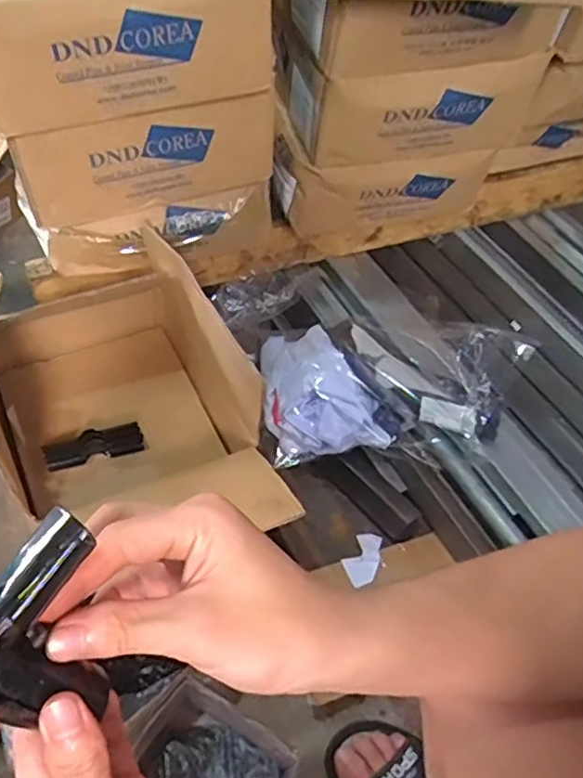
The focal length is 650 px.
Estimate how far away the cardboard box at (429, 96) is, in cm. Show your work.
Edges: (276, 84), (526, 114)
Physical size: about 35.0 cm
Size in pixels = sqrt((526 - 276)^2 + (114 - 84)^2) = 252 px
Distance from the camera = focal length * physical size / size in pixels = 650 * 35.0 / 252 = 90.3 cm
